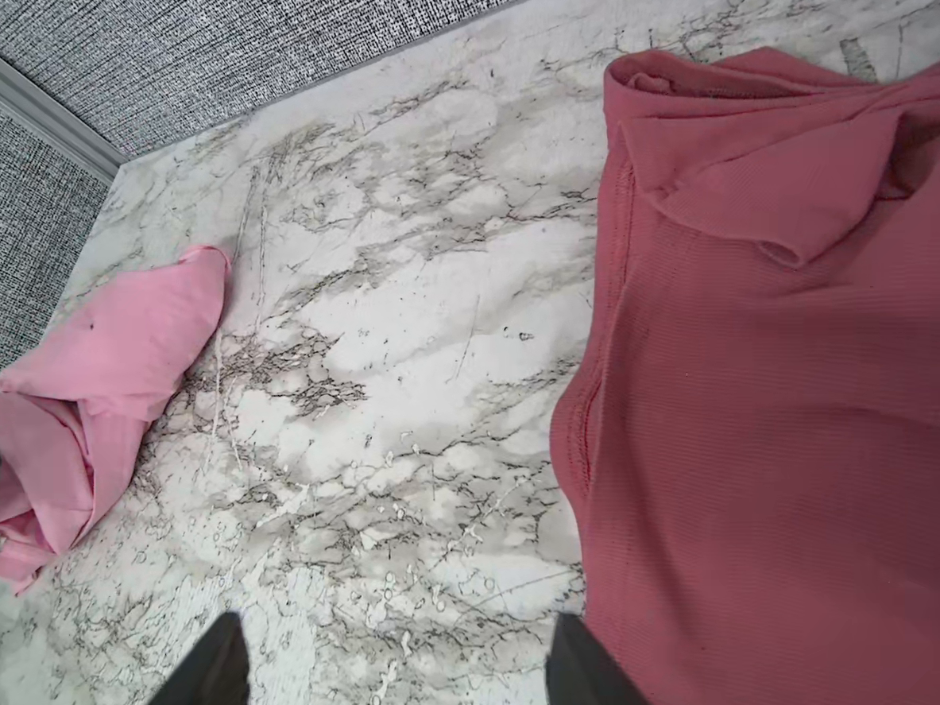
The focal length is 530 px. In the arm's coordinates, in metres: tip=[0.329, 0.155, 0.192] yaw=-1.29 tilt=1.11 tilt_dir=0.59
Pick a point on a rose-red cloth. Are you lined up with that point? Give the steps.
Rose-red cloth: pixel (869, 416)
Spot straight below the gripper: (619, 672)
Gap right in the image ≈ 0.101 m
Gap up in the image ≈ 0.058 m
Image right, in the arm's axes = (cos(yaw), sin(yaw)) = (cos(-1.29), sin(-1.29)) = (0.277, -0.961)
Image up, in the arm's axes = (-sin(yaw), cos(yaw)) = (0.961, 0.277)
Move = gap right × image right + gap up × image up = 0.101 × (0.277, -0.961) + 0.058 × (0.961, 0.277) = (0.084, -0.081) m
Goal = tip + move = (0.329, 0.155) + (0.084, -0.081) = (0.413, 0.074) m
Distance to move = √(0.084² + (-0.081)²) = 0.117 m
Lined up (within 0.02 m)? 0.117 ≥ 0.02, so no
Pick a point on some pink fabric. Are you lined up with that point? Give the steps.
Pink fabric: pixel (85, 390)
Spot straight below the gripper: (619, 672)
Gap right in the image ≈ -0.372 m
Gap up in the image ≈ 0.199 m
Image right, in the arm's axes = (cos(yaw), sin(yaw)) = (cos(-1.29), sin(-1.29)) = (0.277, -0.961)
Image up, in the arm's axes = (-sin(yaw), cos(yaw)) = (0.961, 0.277)
Move = gap right × image right + gap up × image up = -0.372 × (0.277, -0.961) + 0.199 × (0.961, 0.277) = (0.088, 0.413) m
Goal = tip + move = (0.329, 0.155) + (0.088, 0.413) = (0.417, 0.568) m
Distance to move = √(0.088² + 0.413²) = 0.422 m
Lined up (within 0.02 m)? 0.422 ≥ 0.02, so no
